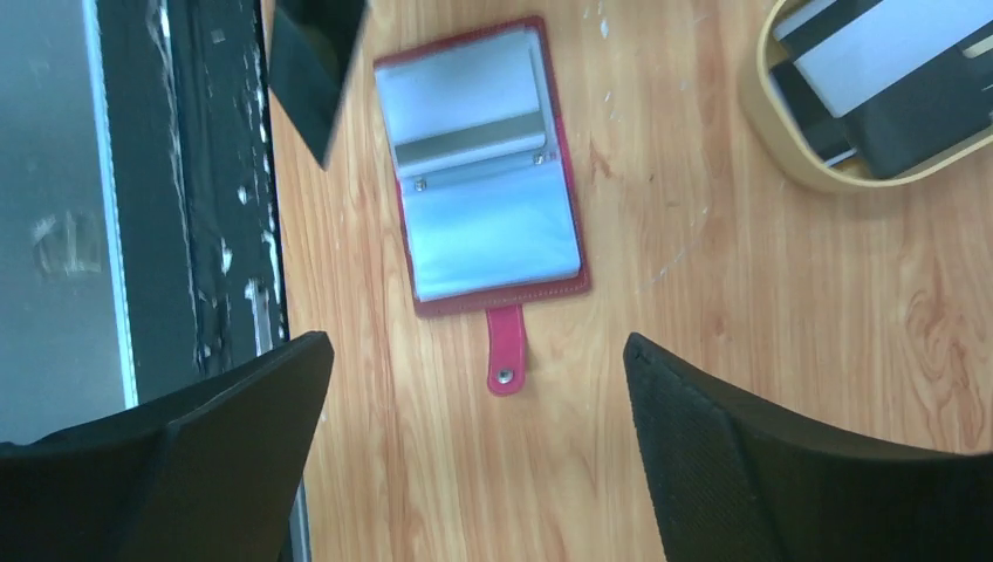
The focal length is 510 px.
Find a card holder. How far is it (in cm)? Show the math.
Pixel: (485, 164)
Edge pixels: (456, 37), (504, 305)
Size in pixels = √((504 − 456)² + (305 − 37)²) = 272 px
Actual size ≈ 15.5 cm
Depth = focal length × actual size ÷ size in pixels = 510 × 15.5 ÷ 272 = 29.1 cm
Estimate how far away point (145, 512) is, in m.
0.072
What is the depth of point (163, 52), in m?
0.330
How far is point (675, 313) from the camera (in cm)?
27.8
